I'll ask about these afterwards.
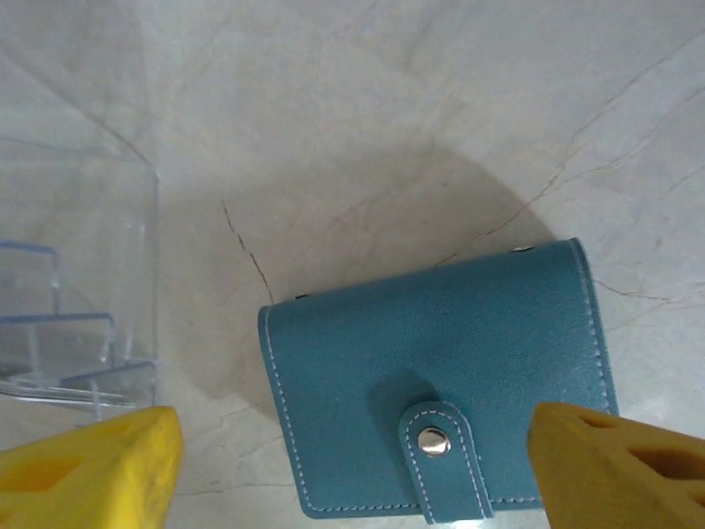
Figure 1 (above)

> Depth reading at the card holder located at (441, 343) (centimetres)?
Somewhere near 13.0 centimeters.
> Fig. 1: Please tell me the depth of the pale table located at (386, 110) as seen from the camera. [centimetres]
Roughly 14.6 centimeters from the viewpoint.
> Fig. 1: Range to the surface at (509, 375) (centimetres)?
12.6 centimeters.
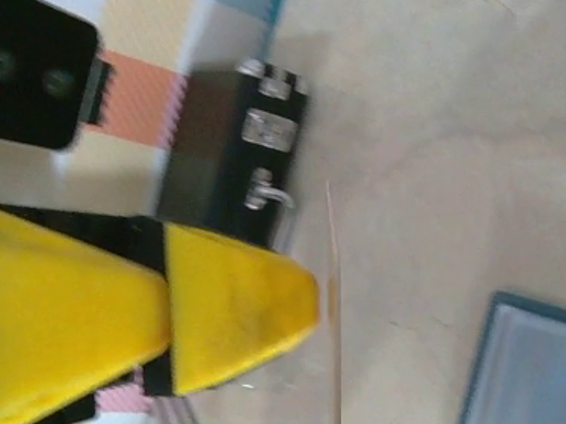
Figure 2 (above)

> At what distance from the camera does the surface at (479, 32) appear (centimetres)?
That's 34.8 centimeters.
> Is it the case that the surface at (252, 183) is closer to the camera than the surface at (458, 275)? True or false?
False.
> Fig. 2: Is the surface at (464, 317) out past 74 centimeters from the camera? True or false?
False.
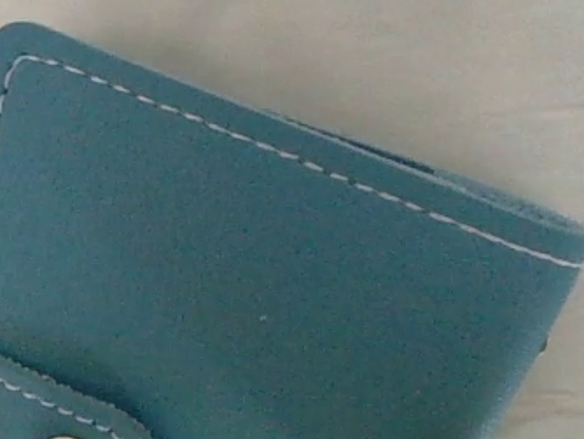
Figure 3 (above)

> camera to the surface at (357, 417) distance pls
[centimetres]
Its depth is about 8.8 centimeters.
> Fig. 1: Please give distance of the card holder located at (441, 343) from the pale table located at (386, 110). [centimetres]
About 7.9 centimeters.
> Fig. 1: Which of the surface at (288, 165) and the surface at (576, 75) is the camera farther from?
the surface at (288, 165)
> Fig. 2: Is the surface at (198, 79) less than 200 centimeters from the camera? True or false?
True.
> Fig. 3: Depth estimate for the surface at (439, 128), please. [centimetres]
Roughly 9.4 centimeters from the viewpoint.
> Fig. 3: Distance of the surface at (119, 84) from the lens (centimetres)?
Estimated at 8.2 centimeters.
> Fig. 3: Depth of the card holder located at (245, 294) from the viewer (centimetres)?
Estimated at 8.5 centimeters.
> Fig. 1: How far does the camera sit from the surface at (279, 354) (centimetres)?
Somewhere near 14.3 centimeters.
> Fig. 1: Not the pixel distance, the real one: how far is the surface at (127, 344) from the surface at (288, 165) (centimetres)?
My estimate is 10.3 centimeters.
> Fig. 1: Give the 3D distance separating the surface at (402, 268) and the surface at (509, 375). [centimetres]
Around 4.8 centimeters, point to point.
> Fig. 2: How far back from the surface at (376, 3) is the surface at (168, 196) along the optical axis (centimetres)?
Roughly 18.3 centimeters farther from the camera.
